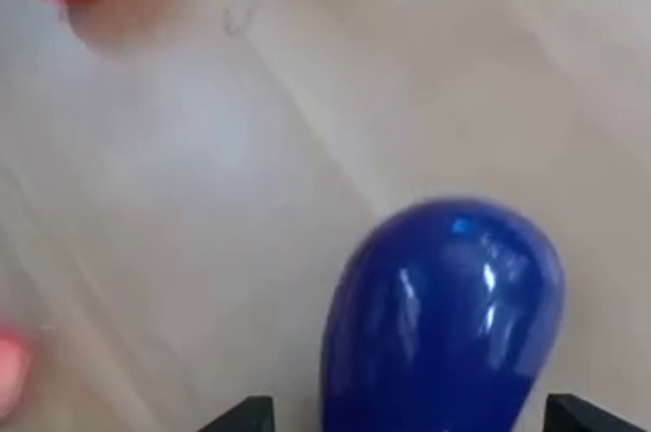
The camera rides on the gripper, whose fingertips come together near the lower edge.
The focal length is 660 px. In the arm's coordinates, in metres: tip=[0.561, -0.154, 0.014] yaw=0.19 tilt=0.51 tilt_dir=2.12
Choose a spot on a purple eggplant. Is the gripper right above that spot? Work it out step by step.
Purple eggplant: pixel (435, 390)
Going straight down, the gripper lands at: (417, 423)
Gap right in the image: about 0.004 m
Gap up in the image: about 0.006 m
Image right, in the arm's axes = (cos(yaw), sin(yaw)) = (cos(0.19), sin(0.19)) = (0.982, 0.189)
Image up, in the arm's axes = (-sin(yaw), cos(yaw)) = (-0.189, 0.982)
Move = gap right * image right + gap up * image up = 0.004 * (0.982, 0.189) + 0.006 * (-0.189, 0.982) = (0.003, 0.007) m
Target = tip + move = (0.561, -0.154) + (0.003, 0.007) = (0.564, -0.147) m
Length of the move = sqrt(0.003^2 + 0.007^2) = 0.008 m
Lined up (within 0.02 m)? 0.008 < 0.02, so yes
